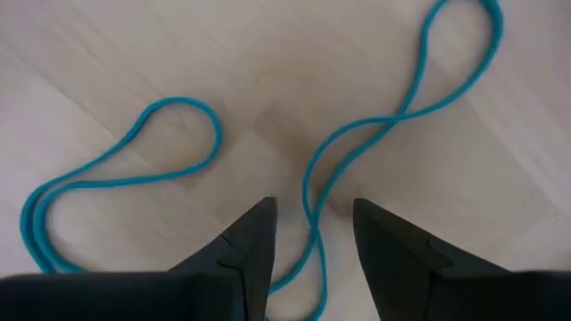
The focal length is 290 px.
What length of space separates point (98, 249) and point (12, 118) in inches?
2.12

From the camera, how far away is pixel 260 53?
9.5cm

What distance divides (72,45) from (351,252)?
12.2cm

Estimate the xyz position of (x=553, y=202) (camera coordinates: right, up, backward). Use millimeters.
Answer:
(105, -16, -113)

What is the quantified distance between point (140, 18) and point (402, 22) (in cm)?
8.4

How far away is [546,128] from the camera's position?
4.14 inches

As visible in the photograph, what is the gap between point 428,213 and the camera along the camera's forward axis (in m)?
0.112

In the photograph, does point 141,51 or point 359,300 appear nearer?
point 141,51

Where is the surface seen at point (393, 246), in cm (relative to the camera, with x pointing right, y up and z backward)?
(2.8, -2.2, -7.5)

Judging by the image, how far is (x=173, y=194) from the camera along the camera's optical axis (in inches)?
4.15

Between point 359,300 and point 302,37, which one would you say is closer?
point 302,37

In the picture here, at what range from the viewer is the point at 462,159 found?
0.107 meters

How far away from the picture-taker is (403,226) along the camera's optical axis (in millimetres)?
82

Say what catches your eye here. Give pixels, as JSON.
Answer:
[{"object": "teal rubber band", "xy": [314, 201]}]

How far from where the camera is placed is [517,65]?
99 millimetres

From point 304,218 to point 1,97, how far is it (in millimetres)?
111

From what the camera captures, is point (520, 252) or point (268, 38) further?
point (520, 252)

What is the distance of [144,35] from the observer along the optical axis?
0.092 metres
